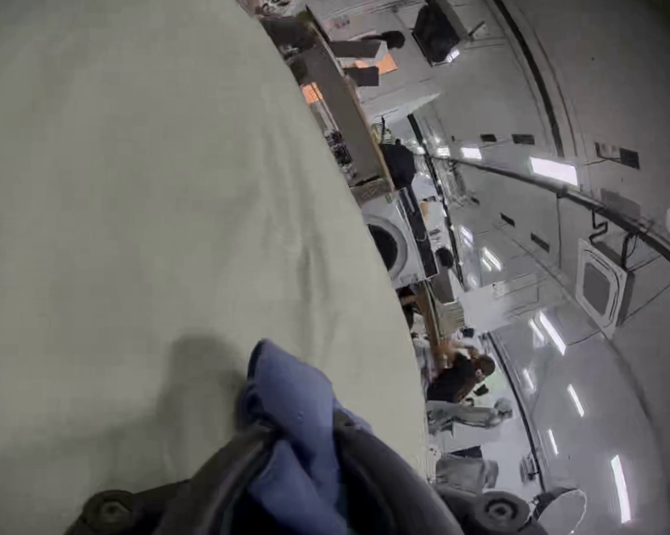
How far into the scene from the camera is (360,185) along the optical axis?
1.36 metres

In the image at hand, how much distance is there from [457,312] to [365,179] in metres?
1.14

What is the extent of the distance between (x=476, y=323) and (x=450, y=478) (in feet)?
18.54

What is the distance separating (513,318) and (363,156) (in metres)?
7.15

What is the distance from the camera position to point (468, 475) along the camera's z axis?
1347 mm

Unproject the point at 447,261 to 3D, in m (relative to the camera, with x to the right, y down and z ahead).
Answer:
(1.117, -0.080, 2.394)

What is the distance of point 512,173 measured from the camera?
4570 mm

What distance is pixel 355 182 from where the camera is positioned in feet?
4.45

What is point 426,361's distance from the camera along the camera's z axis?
156.0 cm

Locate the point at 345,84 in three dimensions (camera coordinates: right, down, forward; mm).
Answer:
(70, -806, 945)

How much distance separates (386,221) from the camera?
142.4 cm

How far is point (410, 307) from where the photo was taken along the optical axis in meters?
2.07

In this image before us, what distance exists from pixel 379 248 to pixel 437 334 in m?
0.79

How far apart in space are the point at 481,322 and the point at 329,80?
6.95 metres

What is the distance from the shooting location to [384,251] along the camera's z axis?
1518mm

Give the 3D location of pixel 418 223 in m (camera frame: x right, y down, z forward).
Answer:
(0.477, -0.257, 1.409)

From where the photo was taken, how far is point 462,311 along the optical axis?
1.71 meters
